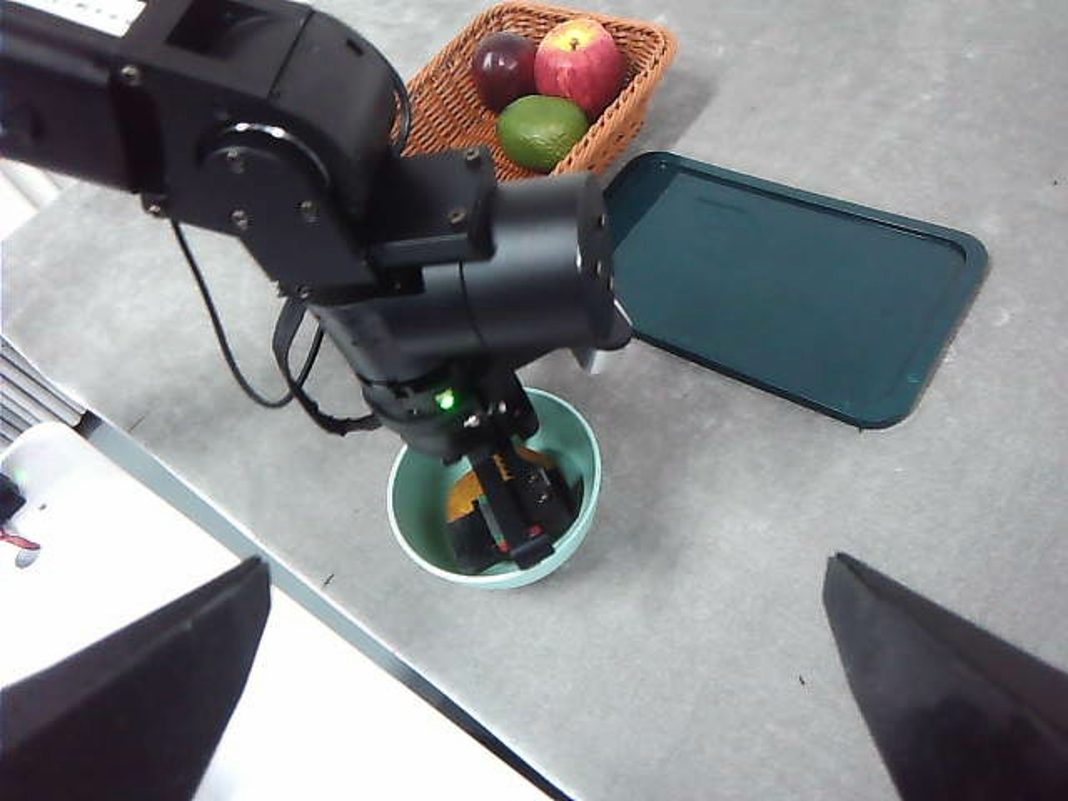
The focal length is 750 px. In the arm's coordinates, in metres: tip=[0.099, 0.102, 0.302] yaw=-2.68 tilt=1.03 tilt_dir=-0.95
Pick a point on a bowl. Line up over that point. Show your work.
Bowl: pixel (411, 516)
Going straight down, the gripper lands: below the image
Offset right in the image ≈ -0.138 m
Offset up in the image ≈ 0.149 m
Image right, in the arm's axes = (cos(yaw), sin(yaw)) = (cos(-2.68), sin(-2.68)) = (-0.895, -0.445)
Image up, in the arm's axes = (-sin(yaw), cos(yaw)) = (0.445, -0.895)
Move = offset right × image right + offset up × image up = -0.138 × (-0.895, -0.445) + 0.149 × (0.445, -0.895) = (0.190, -0.072) m
Goal = tip + move = (0.099, 0.102) + (0.190, -0.072) = (0.289, 0.030) m
Distance to move = √(0.190² + (-0.072)²) = 0.203 m
Lined up to begin with (within 0.02 m)? 0.203 ≥ 0.02, so no
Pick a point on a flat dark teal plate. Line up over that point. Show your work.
Flat dark teal plate: pixel (783, 284)
Going straight down, the gripper lands: below the image
Offset right in the image ≈ 0.092 m
Offset up in the image ≈ 0.316 m
Image right, in the arm's axes = (cos(yaw), sin(yaw)) = (cos(-2.68), sin(-2.68)) = (-0.895, -0.445)
Image up, in the arm's axes = (-sin(yaw), cos(yaw)) = (0.445, -0.895)
Move = offset right × image right + offset up × image up = 0.092 × (-0.895, -0.445) + 0.316 × (0.445, -0.895) = (0.058, -0.324) m
Goal = tip + move = (0.099, 0.102) + (0.058, -0.324) = (0.157, -0.222) m
Distance to move = √(0.058² + (-0.324)²) = 0.329 m
Lined up to begin with (within 0.02 m)? 0.329 ≥ 0.02, so no
